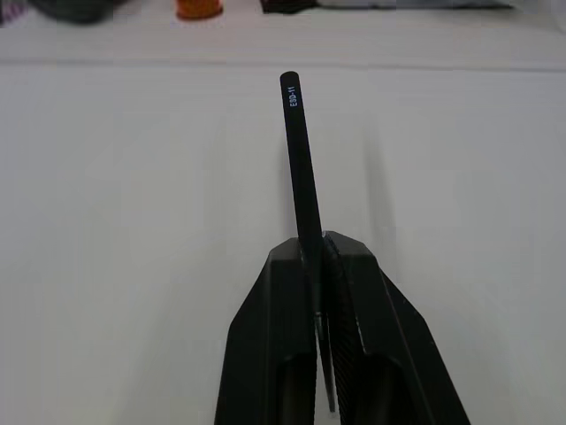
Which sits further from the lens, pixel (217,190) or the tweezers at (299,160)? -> Pixel (217,190)
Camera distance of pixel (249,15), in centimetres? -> 34.3 cm
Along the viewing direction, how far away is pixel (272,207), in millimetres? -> 158 mm
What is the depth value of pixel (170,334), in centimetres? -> 12.2 cm
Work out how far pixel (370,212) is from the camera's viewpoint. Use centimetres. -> 15.4 cm
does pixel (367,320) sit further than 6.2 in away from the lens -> No
